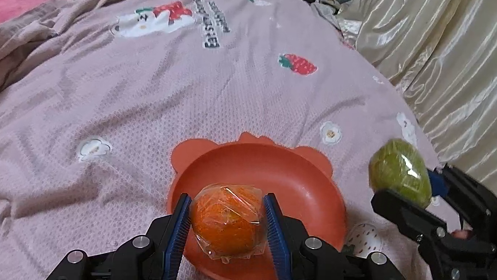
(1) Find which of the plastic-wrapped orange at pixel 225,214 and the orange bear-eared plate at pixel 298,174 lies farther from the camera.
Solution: orange bear-eared plate
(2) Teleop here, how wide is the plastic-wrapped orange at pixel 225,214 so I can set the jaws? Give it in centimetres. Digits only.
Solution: 3.2
